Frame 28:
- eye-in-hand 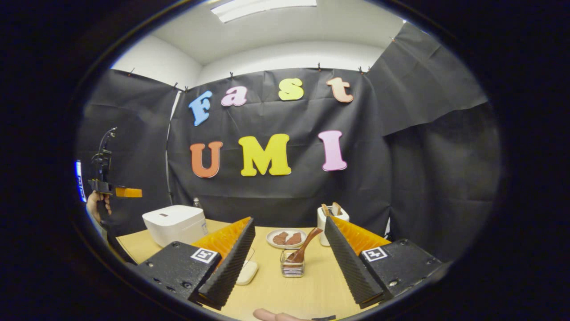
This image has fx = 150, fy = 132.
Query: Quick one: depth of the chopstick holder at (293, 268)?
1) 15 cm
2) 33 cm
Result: 2
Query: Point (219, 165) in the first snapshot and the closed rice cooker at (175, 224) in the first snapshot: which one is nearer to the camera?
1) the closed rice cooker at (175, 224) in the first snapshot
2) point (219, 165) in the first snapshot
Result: 1
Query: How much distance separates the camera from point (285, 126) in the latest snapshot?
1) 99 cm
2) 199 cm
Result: 1
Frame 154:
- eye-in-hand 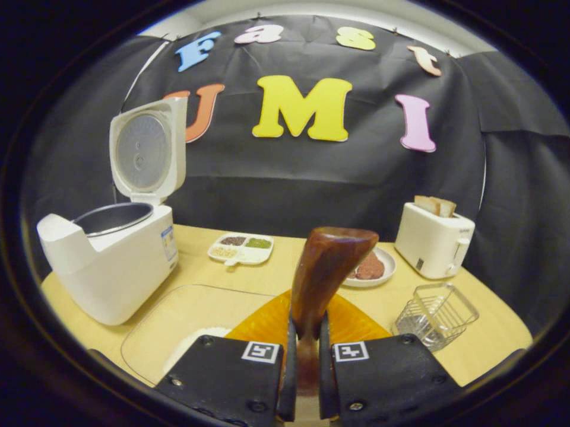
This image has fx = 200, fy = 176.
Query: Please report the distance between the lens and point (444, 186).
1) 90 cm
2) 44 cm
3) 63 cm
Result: 3
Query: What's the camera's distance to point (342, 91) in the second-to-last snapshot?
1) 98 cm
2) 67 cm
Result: 1
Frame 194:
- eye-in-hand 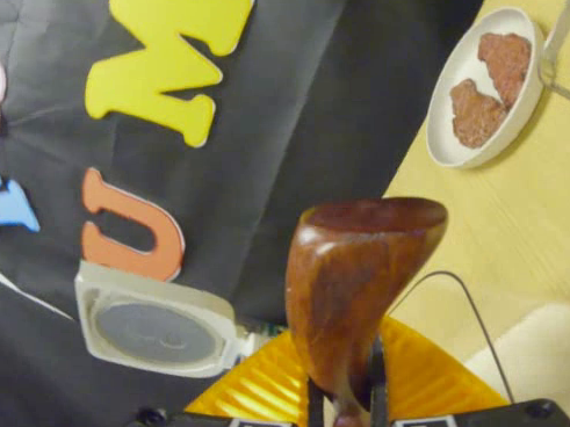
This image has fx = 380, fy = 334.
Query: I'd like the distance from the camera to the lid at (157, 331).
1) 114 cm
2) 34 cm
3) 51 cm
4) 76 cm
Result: 3
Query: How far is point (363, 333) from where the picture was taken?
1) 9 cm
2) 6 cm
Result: 1
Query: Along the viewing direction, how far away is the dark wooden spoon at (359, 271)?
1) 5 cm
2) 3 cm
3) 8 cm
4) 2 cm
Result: 3
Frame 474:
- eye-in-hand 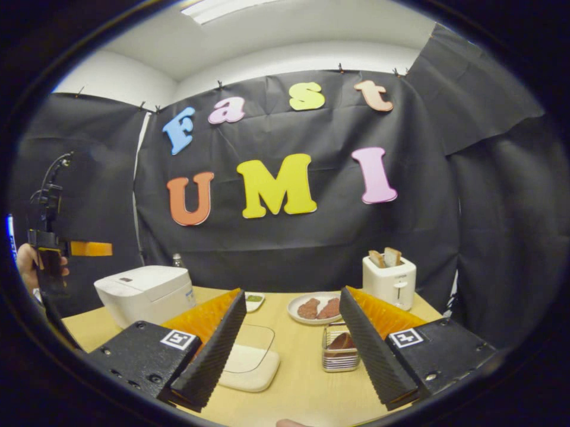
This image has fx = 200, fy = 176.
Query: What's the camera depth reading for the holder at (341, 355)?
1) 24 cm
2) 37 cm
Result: 1
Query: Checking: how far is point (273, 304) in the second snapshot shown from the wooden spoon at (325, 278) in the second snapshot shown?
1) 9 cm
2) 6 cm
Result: 2
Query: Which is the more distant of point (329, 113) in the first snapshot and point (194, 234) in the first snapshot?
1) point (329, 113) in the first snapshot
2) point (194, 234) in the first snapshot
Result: 1
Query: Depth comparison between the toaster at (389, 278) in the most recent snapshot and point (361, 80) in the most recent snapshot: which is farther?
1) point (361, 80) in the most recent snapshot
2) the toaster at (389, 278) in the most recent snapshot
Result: 1
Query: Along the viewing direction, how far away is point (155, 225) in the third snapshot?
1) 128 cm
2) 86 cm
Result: 2
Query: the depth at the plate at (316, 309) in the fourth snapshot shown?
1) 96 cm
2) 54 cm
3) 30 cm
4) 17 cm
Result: 2
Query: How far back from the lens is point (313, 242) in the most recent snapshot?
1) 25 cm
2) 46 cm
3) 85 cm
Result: 3
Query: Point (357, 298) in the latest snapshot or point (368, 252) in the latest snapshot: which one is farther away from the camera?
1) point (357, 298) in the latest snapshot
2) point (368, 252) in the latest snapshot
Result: 2
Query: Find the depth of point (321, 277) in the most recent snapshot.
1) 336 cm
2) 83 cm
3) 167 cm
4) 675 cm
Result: 2
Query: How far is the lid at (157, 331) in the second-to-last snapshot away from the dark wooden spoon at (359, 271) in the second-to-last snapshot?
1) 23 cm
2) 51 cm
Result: 2
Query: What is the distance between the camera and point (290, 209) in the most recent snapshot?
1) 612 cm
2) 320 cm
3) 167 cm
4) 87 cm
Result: 4
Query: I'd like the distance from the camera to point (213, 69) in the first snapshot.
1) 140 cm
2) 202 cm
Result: 1
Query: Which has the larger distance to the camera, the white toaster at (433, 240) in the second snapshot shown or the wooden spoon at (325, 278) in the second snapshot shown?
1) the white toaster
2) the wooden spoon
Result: 1
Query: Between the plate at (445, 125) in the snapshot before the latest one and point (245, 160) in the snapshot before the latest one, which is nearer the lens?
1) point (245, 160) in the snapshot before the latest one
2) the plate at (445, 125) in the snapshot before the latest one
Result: 2
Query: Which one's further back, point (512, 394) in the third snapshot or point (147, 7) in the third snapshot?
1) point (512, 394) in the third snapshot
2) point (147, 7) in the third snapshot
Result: 2
